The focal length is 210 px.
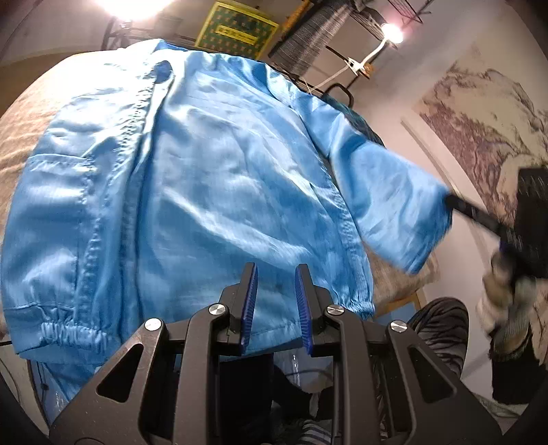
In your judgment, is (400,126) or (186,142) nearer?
(186,142)

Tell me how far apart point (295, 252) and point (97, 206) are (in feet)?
0.711

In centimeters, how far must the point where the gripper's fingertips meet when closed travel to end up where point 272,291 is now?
7.5

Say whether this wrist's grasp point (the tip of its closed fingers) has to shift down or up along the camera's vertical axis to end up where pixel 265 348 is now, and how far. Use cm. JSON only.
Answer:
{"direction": "down", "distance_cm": 8.1}

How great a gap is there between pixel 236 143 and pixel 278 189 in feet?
0.318

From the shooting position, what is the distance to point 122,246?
14.3cm

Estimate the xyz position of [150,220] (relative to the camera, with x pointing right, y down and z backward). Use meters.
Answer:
(-0.114, 0.003, -0.172)

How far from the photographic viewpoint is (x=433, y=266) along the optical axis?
0.489 metres

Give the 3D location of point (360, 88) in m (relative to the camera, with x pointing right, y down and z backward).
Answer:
(0.769, -1.156, -1.509)

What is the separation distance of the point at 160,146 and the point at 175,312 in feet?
0.641

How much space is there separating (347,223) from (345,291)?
113 millimetres

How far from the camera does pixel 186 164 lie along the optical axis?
23.3 centimetres

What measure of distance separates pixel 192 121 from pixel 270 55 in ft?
2.931

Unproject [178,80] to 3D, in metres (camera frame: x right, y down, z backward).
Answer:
(-0.184, -0.266, -0.315)

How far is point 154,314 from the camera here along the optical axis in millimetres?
132

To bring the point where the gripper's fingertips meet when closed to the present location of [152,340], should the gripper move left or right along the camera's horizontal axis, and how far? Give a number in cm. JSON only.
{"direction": "left", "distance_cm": 4.1}

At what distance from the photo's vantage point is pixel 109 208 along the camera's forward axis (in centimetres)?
14.9

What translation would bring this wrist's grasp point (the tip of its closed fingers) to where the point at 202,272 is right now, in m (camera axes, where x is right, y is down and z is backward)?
(-0.062, 0.013, -0.042)

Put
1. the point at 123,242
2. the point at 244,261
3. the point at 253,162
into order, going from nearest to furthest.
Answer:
the point at 123,242
the point at 244,261
the point at 253,162

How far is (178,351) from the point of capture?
0.204ft

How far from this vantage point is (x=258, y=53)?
82.8 cm

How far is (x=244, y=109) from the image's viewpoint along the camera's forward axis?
14.51 inches

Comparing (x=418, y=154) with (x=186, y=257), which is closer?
(x=186, y=257)

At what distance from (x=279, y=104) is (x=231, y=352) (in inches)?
18.60

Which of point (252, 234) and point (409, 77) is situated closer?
point (252, 234)

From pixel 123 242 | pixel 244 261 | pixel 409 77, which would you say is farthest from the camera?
pixel 409 77

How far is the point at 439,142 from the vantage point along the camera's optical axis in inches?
36.66
